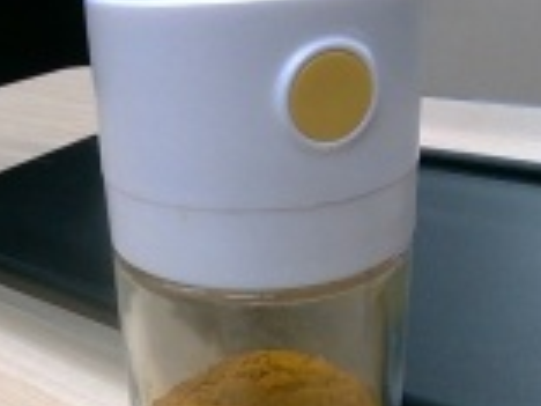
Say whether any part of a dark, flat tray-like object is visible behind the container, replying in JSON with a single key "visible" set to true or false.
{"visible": true}
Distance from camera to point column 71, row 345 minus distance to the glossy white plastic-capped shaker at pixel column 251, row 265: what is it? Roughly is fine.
My estimate is 13 centimeters.
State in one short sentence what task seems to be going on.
The camera seems to be close to a container of powder, perhaps to pick it up or handle it.
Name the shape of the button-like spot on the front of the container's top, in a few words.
round, like a disc
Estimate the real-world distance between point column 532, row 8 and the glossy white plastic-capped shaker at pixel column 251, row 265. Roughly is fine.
approx 164 centimeters
